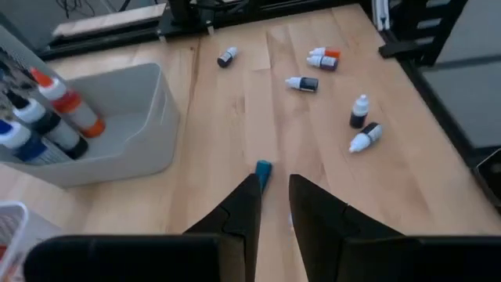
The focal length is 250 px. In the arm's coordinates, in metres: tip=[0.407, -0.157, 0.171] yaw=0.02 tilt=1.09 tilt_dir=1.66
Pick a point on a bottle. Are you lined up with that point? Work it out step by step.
Bottle: at (65, 98)
Spot straight below the gripper: below the picture
Offset right in the picture ≈ -0.277 m
Offset up in the picture ≈ 0.213 m
Picture right, in the arm's axes = (cos(yaw), sin(yaw)) = (cos(0.02), sin(0.02)) = (1.000, 0.020)
Picture up, in the arm's axes = (-sin(yaw), cos(yaw)) = (-0.020, 1.000)
Move = offset right · picture right + offset up · picture up = -0.277 · (1.000, 0.020) + 0.213 · (-0.020, 1.000) = (-0.281, 0.207) m
Goal = tip + move = (0.407, -0.157) + (-0.281, 0.207) = (0.126, 0.050) m
Length of the move = √((-0.281)² + 0.207²) = 0.349 m
Lined up (within 0.02 m)? 0.349 ≥ 0.02, so no
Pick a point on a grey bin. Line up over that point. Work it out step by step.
Grey bin: at (127, 94)
Spot straight below the gripper: below the picture
Offset right in the picture ≈ -0.219 m
Offset up in the picture ≈ 0.255 m
Picture right, in the arm's axes = (cos(yaw), sin(yaw)) = (cos(0.02), sin(0.02)) = (1.000, 0.020)
Picture up, in the arm's axes = (-sin(yaw), cos(yaw)) = (-0.020, 1.000)
Move = offset right · picture right + offset up · picture up = -0.219 · (1.000, 0.020) + 0.255 · (-0.020, 1.000) = (-0.224, 0.251) m
Goal = tip + move = (0.407, -0.157) + (-0.224, 0.251) = (0.183, 0.094) m
Length of the move = √((-0.224)² + 0.251²) = 0.336 m
Lined up before the move (within 0.02 m)? 0.336 ≥ 0.02, so no
